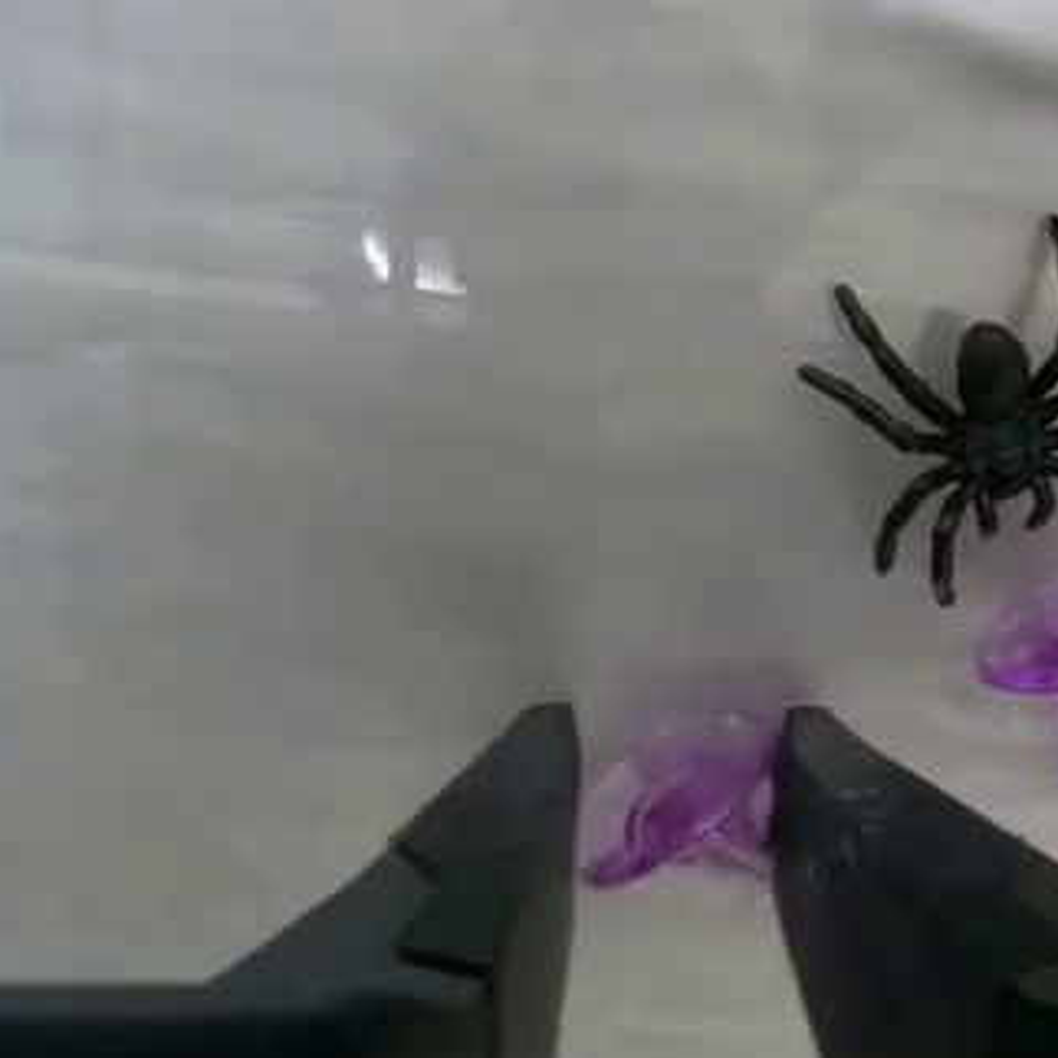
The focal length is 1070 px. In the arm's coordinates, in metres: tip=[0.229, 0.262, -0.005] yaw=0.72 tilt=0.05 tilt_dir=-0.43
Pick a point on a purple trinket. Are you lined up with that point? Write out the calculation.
Purple trinket: pixel (691, 800)
Going straight down, the gripper lands at: (694, 766)
Offset right in the image: about -0.001 m
Offset up in the image: about -0.001 m
Image right, in the arm's axes = (cos(yaw), sin(yaw)) = (cos(0.72), sin(0.72)) = (0.752, 0.659)
Image up, in the arm's axes = (-sin(yaw), cos(yaw)) = (-0.659, 0.752)
Move = offset right * image right + offset up * image up = -0.001 * (0.752, 0.659) + (-0.001) * (-0.659, 0.752) = (0.000, -0.001) m
New position = tip + move = (0.229, 0.262) + (0.000, -0.001) = (0.229, 0.261) m
Length of the move = sqrt(0.000^2 + (-0.001)^2) = 0.001 m
Lined up (within 0.02 m)? 0.001 < 0.02, so yes
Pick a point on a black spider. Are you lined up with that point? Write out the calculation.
Black spider: pixel (987, 415)
Going straight down, the gripper lands at: (694, 766)
Offset right in the image: about 0.025 m
Offset up in the image: about 0.037 m
Image right, in the arm's axes = (cos(yaw), sin(yaw)) = (cos(0.72), sin(0.72)) = (0.752, 0.659)
Image up, in the arm's axes = (-sin(yaw), cos(yaw)) = (-0.659, 0.752)
Move = offset right * image right + offset up * image up = 0.025 * (0.752, 0.659) + 0.037 * (-0.659, 0.752) = (-0.006, 0.044) m
New position = tip + move = (0.229, 0.262) + (-0.006, 0.044) = (0.223, 0.306) m
Length of the move = sqrt((-0.006)^2 + 0.044^2) = 0.044 m
Lined up (within 0.02 m)? 0.044 >= 0.02, so no
